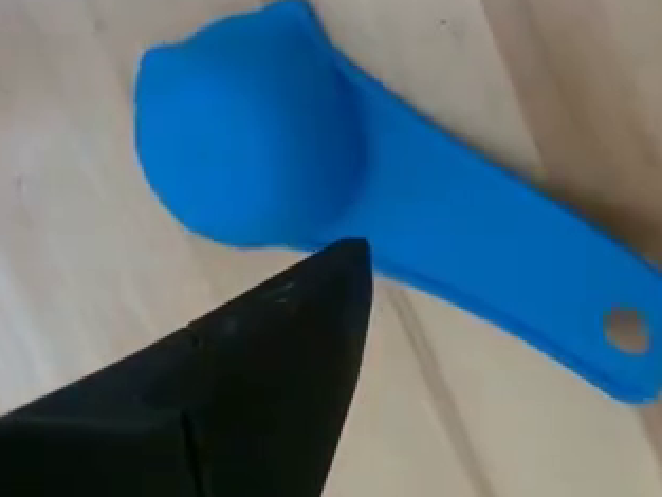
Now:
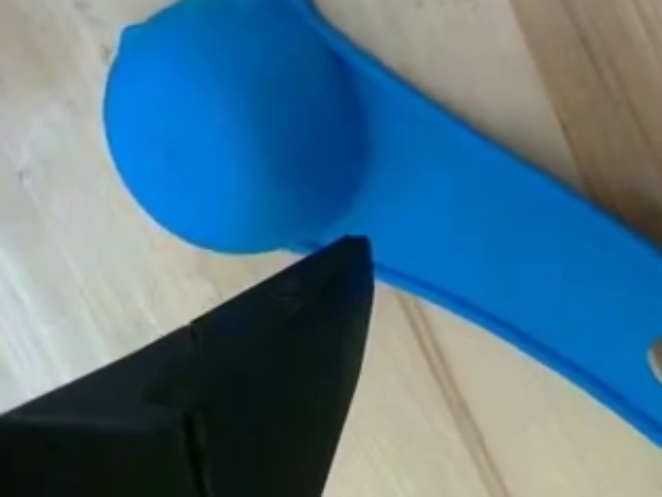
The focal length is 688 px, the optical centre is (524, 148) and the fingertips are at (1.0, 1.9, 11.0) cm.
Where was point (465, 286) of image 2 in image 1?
[449, 268]
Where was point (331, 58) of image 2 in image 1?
[340, 80]
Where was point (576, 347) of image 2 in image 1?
[540, 315]
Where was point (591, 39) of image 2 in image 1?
[558, 68]
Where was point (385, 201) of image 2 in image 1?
[382, 203]
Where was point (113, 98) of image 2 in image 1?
[142, 106]
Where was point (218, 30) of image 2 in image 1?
[240, 53]
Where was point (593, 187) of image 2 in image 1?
[556, 186]
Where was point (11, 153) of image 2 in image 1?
[10, 161]
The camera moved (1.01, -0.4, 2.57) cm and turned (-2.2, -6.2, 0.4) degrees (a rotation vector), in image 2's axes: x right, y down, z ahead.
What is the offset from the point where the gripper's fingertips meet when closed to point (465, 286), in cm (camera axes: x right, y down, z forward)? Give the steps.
In image 1: (449, 268)
Lens distortion: small
With the camera's turn undone = (449, 268) rotated by (2.2, 6.2, -0.4) degrees = (525, 241)
Parallax in x = 525 - 465 = 60 px
Pixels from centre = 525 - 524 = 1 px
Depth = (focal length * move right - pixels from centre * move ahead) / parallax = (688 * 1.01 - 1 * 2.57) / 60 = (694.88 - 2.57) / 60 = 692.31 / 60 = 11.5 cm
Right of the camera = (x - centre x) * depth / focal length = (465 - 524) * 11.5 / 688 = -1.0 cm
Down from the camera = (y - centre y) * depth / focal length = (286 - 148) * 11.5 / 688 = 2.3 cm
Offset = (right, down, depth) - fingertips = (-1.0, 2.3, 11.5) - (1.0, 1.9, 11.0) = (-2.0, 0.4, 0.5) cm
Between the fingers? yes
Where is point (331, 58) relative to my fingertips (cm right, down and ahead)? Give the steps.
In image 1: (340, 80)
Lens distortion: small
With the camera's turn undone = (340, 80) rotated by (2.2, 6.2, -0.4) degrees = (417, 56)
Parallax in x = 417 - 331 = 86 px
Pixels from centre = 417 - 524 = -107 px
Depth = (focal length * move right - pixels from centre * move ahead) / parallax = (688 * 1.01 - (-107) * 2.57) / 86 = (694.88 - (-274.99)) / 86 = 969.87 / 86 = 11.3 cm
Right of the camera = (x - centre x) * depth / focal length = (331 - 524) * 11.3 / 688 = -3.2 cm
Down from the camera = (y - centre y) * depth / focal length = (58 - 148) * 11.3 / 688 = -1.5 cm
Offset = (right, down, depth) - fingertips = (-3.2, -1.5, 11.3) - (1.0, 1.9, 11.0) = (-4.2, -3.4, 0.3) cm
Between the fingers? no
